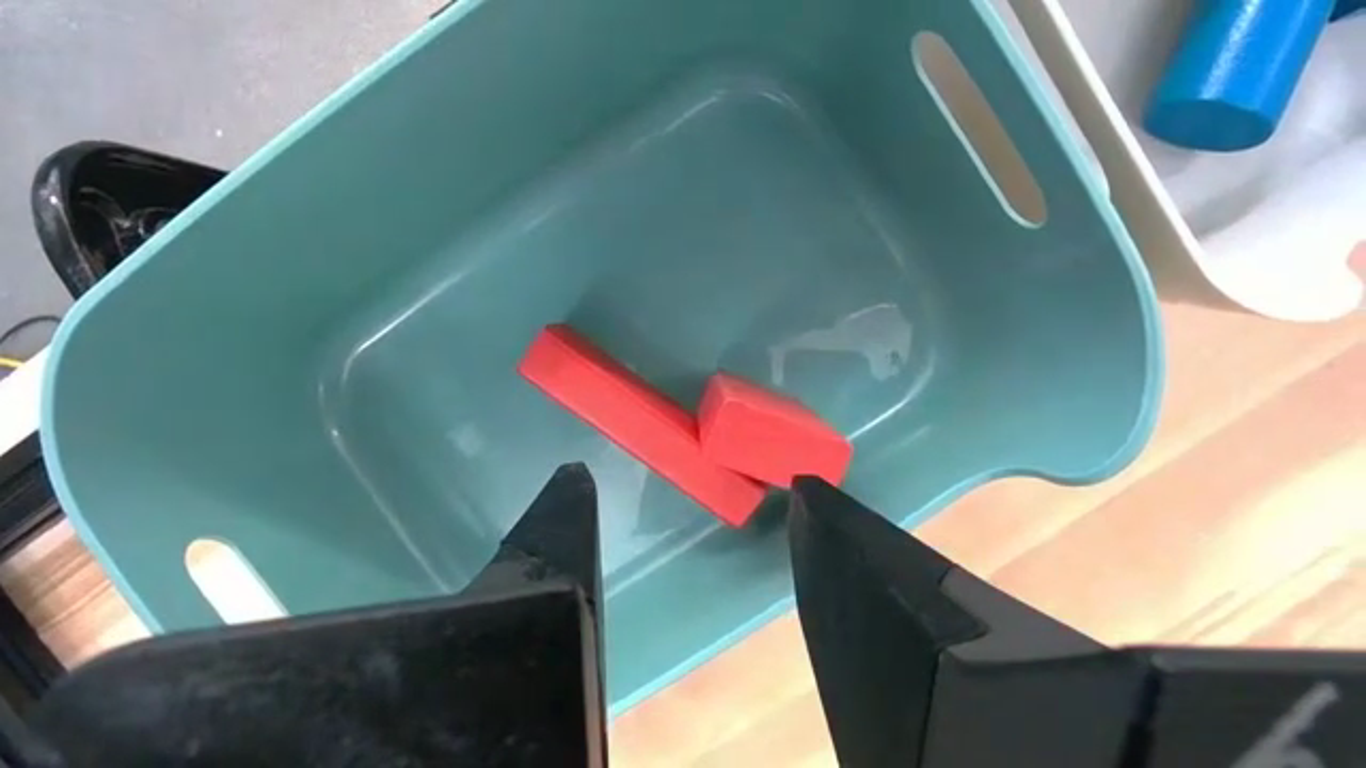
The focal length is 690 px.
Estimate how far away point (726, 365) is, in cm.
20.8
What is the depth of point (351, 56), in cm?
102.2
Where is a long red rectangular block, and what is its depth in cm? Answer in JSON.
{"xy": [566, 365], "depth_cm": 18.3}
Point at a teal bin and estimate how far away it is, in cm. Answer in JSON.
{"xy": [671, 173], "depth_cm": 20.3}
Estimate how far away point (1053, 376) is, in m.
0.160
